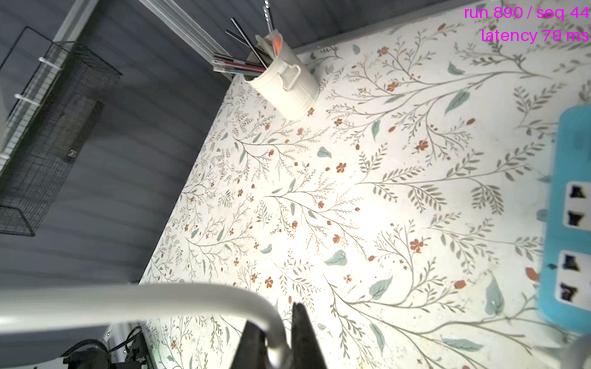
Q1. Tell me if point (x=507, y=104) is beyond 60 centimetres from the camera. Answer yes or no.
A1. No.

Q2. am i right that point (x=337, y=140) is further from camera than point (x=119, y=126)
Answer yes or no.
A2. No.

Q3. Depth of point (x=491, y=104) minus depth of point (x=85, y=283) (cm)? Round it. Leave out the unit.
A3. -35

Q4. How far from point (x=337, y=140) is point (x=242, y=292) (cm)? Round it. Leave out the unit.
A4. 34

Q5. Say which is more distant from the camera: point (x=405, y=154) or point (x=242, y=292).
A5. point (x=405, y=154)

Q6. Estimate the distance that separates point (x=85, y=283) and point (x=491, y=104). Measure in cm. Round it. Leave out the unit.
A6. 92

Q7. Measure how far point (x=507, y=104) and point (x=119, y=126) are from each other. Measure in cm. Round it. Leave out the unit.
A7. 78

